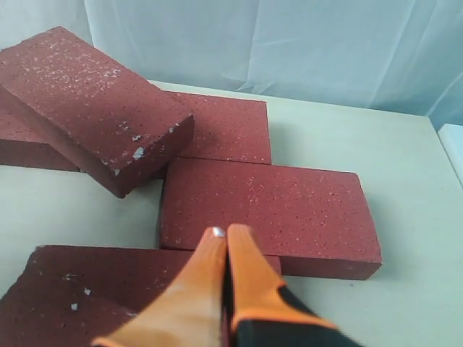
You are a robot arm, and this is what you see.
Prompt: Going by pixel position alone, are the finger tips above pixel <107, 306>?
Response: yes

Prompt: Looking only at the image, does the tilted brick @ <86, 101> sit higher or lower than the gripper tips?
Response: higher

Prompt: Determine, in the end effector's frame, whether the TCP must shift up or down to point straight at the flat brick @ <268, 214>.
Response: down

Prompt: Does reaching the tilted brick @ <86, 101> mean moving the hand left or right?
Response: left

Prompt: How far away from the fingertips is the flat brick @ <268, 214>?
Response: 28.3 centimetres

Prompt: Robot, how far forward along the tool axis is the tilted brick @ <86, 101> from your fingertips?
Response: 29.8 centimetres

